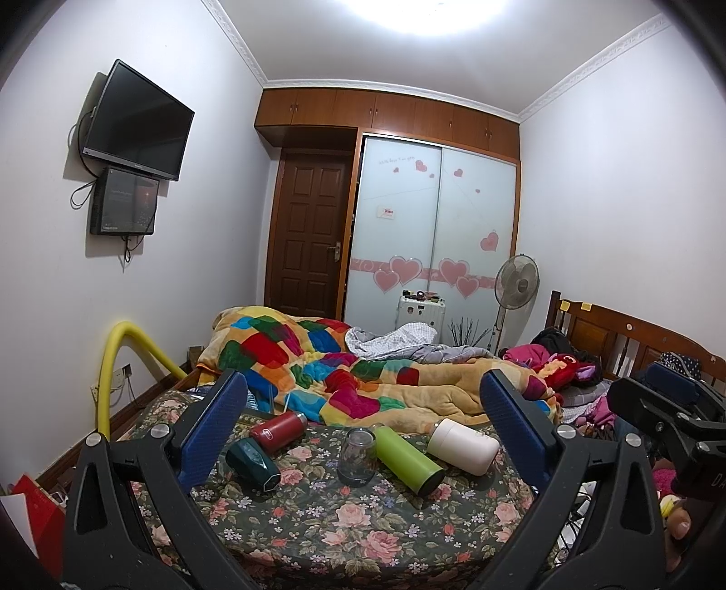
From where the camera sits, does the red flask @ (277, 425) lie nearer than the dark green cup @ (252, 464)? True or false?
False.
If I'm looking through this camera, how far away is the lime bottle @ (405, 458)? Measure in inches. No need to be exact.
17 inches.
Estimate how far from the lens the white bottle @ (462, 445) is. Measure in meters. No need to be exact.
0.45 meters.
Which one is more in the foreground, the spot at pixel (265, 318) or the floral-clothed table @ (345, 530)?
The floral-clothed table @ (345, 530).
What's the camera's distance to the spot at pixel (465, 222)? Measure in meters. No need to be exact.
2.33 meters.
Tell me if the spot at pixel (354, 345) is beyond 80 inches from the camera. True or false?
False.
